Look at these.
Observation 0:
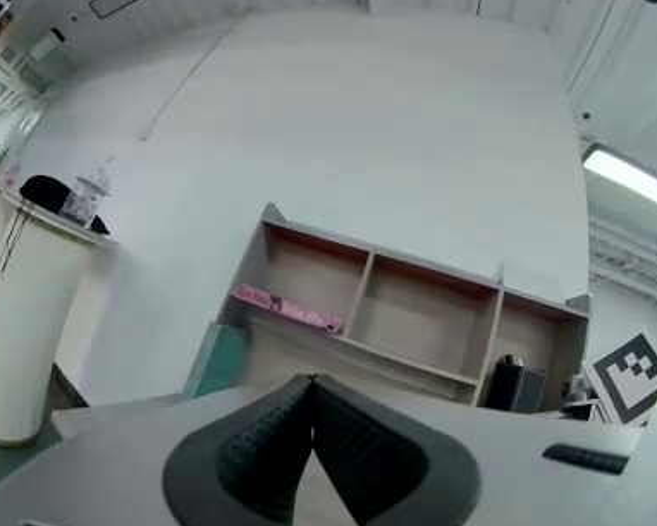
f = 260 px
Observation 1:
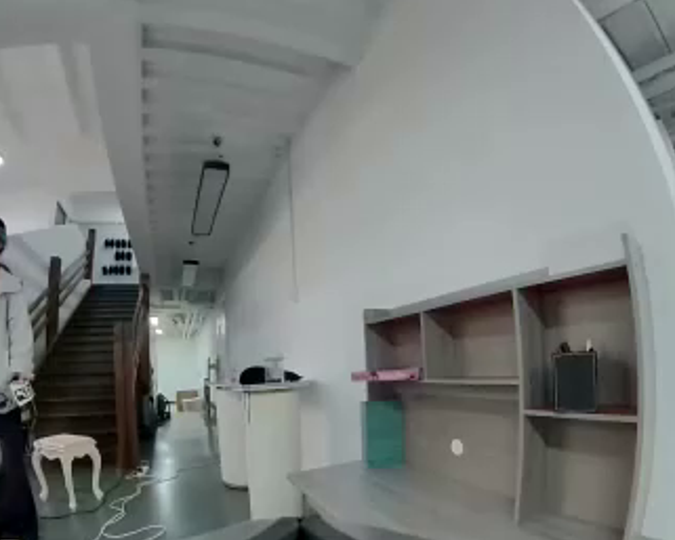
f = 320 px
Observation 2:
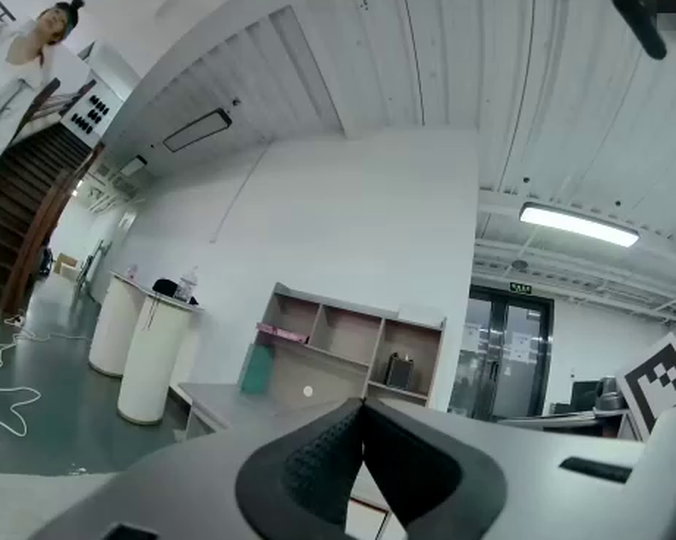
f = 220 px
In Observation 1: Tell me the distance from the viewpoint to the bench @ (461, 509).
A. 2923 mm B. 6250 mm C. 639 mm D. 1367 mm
C
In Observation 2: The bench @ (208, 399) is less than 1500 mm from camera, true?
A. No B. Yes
B
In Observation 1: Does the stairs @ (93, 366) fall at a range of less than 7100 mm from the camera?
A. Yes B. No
A
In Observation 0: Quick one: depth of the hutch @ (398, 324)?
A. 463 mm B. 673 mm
B
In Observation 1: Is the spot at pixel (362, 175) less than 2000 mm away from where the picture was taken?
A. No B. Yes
B
